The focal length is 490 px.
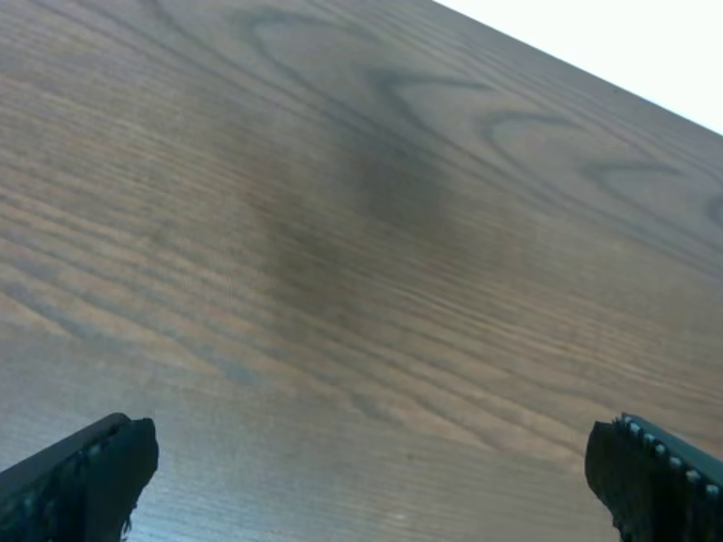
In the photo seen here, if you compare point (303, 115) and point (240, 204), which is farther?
point (303, 115)

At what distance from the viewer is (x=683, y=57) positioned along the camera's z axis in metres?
0.41

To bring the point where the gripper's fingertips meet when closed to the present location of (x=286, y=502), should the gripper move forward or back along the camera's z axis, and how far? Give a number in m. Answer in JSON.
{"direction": "forward", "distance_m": 0.193}

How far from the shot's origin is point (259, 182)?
1.101 feet

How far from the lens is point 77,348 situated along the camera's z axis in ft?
0.92

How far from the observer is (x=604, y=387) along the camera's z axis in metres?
0.36

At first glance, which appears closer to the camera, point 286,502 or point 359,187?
point 286,502

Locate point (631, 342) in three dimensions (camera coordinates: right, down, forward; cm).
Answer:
(21.6, 5.7, 38.3)

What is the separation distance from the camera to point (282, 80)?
1.184 ft

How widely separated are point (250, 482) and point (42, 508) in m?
0.24

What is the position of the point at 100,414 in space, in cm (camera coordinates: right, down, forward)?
(-14.6, 8.0, 27.6)

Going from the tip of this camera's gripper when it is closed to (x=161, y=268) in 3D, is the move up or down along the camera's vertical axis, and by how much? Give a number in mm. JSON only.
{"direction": "up", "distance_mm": 35}

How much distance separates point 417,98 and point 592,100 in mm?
176

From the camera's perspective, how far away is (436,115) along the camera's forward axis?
0.39m

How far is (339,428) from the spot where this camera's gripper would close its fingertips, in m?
0.22

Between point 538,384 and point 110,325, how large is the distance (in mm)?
287

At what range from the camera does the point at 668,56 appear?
0.41 meters

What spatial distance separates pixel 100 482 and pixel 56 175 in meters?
0.28

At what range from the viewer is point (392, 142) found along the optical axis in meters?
0.37

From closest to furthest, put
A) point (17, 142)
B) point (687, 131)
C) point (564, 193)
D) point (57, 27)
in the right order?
point (17, 142) → point (57, 27) → point (564, 193) → point (687, 131)

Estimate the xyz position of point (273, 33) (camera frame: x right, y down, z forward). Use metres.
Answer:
(-0.066, -0.179, 0.369)

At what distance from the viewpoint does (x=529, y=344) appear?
0.36m

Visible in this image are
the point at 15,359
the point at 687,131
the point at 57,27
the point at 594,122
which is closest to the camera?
the point at 15,359

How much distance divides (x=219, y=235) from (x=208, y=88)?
0.357 ft

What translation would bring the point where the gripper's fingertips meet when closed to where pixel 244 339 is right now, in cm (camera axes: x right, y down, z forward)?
(-7.4, 0.9, 21.1)

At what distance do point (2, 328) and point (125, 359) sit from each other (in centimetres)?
6.6
